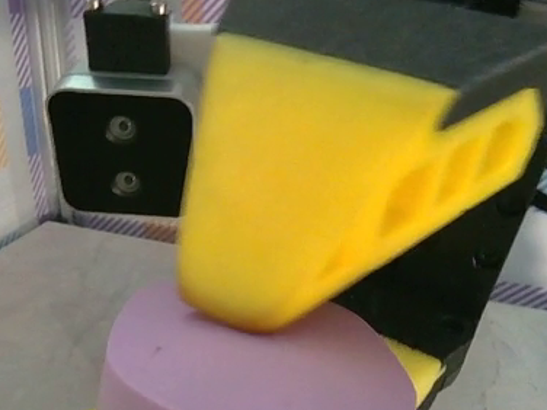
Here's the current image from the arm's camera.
Query: Is the surface at 22,109 nearer the camera than the lavender charging case at pixel 252,404, or is it the reverse?
Result: The lavender charging case at pixel 252,404.
Query: From the camera, how far is the surface at 316,352?
Result: Roughly 7.1 cm.
Query: Say which is nearer to the lens: the surface at 70,66 or the surface at 485,181.
Result: The surface at 485,181.
Query: Say how far the lavender charging case at pixel 252,404 is from the surface at 365,134.
Result: Roughly 3.4 cm.
